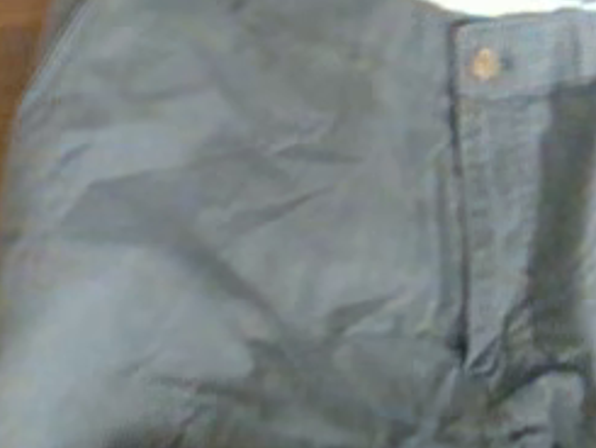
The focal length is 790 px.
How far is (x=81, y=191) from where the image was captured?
319mm

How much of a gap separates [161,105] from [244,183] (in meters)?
0.053

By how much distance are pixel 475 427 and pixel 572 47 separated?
21.0cm

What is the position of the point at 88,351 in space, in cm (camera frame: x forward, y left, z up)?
(31.6, 8.6, -5.3)

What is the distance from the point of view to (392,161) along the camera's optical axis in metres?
0.402

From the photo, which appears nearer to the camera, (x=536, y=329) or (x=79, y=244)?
(x=79, y=244)

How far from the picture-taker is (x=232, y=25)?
1.237ft

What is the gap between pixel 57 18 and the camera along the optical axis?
330 millimetres

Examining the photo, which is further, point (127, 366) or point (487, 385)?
point (487, 385)

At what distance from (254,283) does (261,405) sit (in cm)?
5.6

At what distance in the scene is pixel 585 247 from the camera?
0.414m

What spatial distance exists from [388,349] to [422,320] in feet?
0.077

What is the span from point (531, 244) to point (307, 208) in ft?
0.385

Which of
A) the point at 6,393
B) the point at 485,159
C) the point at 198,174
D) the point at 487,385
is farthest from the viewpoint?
the point at 485,159

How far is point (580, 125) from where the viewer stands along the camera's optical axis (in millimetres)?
435

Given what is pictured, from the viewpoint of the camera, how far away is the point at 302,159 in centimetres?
38.5

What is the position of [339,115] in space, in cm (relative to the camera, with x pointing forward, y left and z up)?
(39.5, -1.9, 5.2)

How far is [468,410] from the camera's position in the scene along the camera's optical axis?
0.376 meters

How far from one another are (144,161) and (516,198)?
195mm

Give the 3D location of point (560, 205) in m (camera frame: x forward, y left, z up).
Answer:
(0.419, -0.133, 0.009)

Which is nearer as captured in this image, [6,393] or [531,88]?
[6,393]

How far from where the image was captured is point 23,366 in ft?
0.989

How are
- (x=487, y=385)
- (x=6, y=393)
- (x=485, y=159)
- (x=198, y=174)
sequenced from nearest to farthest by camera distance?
(x=6, y=393) < (x=198, y=174) < (x=487, y=385) < (x=485, y=159)
